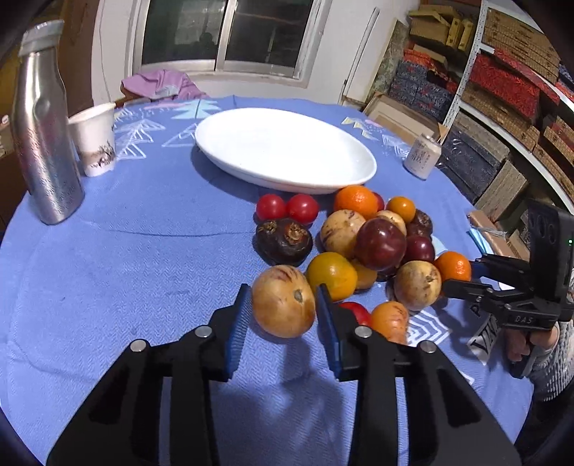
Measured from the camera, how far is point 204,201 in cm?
21.0

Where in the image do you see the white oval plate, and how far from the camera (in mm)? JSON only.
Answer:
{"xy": [287, 147], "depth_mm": 323}

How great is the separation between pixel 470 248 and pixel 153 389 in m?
0.42

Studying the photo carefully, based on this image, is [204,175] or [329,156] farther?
[329,156]

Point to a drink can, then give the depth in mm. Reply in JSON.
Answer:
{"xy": [421, 155], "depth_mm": 369}

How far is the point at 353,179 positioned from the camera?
0.909 ft

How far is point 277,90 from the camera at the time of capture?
3.961 feet

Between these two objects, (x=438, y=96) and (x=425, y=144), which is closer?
(x=425, y=144)

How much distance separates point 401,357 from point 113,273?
19.1 centimetres

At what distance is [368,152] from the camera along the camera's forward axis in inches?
12.00

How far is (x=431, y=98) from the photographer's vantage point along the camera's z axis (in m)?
1.01

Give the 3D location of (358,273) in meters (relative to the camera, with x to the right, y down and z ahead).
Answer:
(0.057, 0.028, 0.159)

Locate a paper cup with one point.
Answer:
(95, 139)

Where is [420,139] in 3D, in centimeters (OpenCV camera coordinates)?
(28.4, -20.0, 36.1)

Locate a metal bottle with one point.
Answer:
(42, 136)

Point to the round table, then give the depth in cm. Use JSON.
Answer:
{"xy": [125, 251], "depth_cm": 15.0}

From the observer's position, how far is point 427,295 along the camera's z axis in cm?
14.9

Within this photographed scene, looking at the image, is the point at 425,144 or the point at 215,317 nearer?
the point at 215,317

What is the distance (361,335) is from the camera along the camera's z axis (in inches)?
2.86

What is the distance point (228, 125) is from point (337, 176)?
0.19m

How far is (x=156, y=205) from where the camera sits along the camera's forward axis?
19.2 centimetres

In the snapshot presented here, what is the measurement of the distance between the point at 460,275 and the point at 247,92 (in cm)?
141.9
